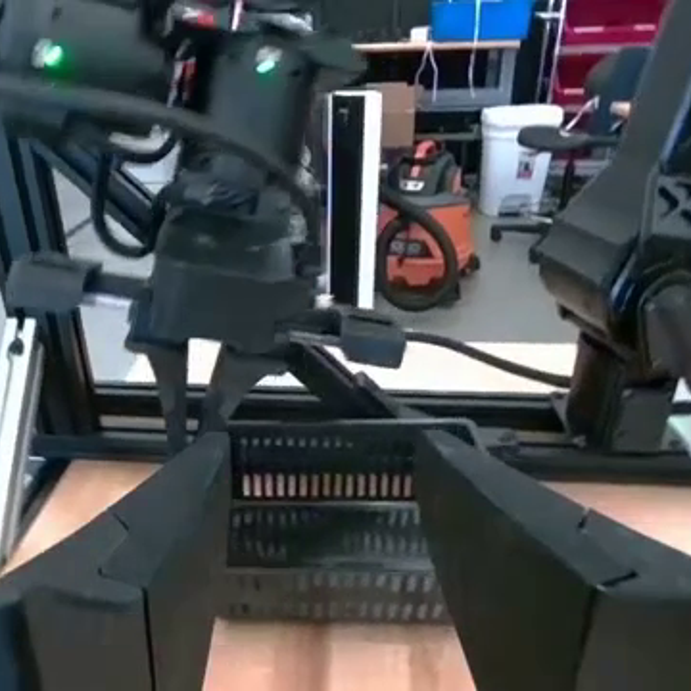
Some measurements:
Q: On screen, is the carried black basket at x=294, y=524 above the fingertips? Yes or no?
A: no
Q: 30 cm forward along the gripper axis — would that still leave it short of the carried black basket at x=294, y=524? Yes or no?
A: no
